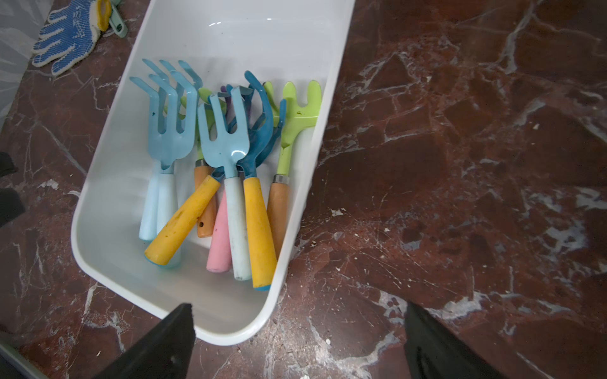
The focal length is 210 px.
From which side should air be blown at the yellow handle at pixel x=161, y=250 to move it away from the photo's middle, left or right?

Right.

Which side of the frame, left or right, is free of the yellow handle at pixel x=161, y=250?

Right.

On which side of the pink handle at pixel x=220, y=254, right or left as the camera sees it, should a brace go so it doesn't tip when the gripper pushes it sideways?

Left.

